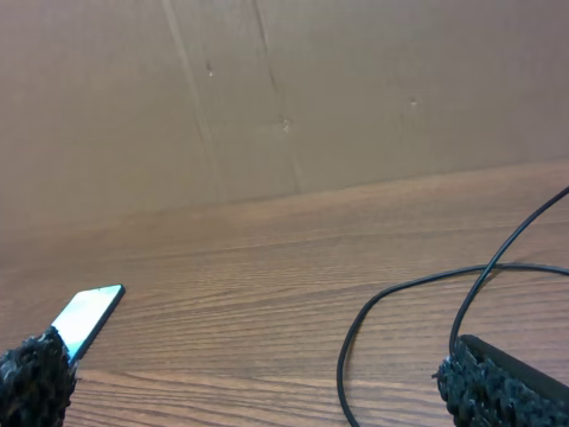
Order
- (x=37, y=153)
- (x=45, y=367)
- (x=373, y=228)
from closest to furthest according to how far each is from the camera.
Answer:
(x=45, y=367), (x=373, y=228), (x=37, y=153)

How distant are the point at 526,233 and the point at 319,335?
25.2cm

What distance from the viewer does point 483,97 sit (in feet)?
1.784

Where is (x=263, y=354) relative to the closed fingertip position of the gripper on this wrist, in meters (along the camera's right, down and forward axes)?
(-0.014, 0.094, 0.256)

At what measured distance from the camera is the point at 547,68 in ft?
1.683

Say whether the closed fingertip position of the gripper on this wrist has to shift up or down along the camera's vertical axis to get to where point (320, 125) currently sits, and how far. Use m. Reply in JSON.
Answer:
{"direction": "up", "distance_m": 0.174}

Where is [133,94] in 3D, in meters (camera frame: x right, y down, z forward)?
(-0.263, -0.207, 0.654)

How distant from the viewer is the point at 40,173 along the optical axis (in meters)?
0.778

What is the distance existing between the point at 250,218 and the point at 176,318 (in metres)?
0.230

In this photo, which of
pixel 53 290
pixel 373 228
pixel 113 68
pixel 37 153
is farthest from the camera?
pixel 37 153

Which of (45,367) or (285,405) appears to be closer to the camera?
(45,367)

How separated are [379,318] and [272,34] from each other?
42.8 cm

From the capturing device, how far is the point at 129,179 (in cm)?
73.5

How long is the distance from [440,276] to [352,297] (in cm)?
8.8

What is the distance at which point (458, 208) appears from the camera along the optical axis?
499 mm

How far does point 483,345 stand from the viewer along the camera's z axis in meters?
0.086

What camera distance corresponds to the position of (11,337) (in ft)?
1.555

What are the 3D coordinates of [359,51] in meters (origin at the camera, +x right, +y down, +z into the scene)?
(0.107, -0.230, 0.550)

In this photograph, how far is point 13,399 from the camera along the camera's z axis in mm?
71

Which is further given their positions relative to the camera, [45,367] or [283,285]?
[283,285]

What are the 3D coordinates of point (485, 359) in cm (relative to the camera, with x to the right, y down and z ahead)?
(4.2, 3.1, 8.3)

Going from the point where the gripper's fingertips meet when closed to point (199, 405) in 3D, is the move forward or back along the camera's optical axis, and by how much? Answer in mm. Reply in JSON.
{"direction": "forward", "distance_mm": 220}

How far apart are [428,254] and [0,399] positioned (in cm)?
41.5

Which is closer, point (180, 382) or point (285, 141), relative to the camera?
point (180, 382)

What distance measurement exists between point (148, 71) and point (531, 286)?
0.606 meters

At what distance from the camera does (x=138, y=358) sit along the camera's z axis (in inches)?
15.07

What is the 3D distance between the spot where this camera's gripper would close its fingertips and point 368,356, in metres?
0.252
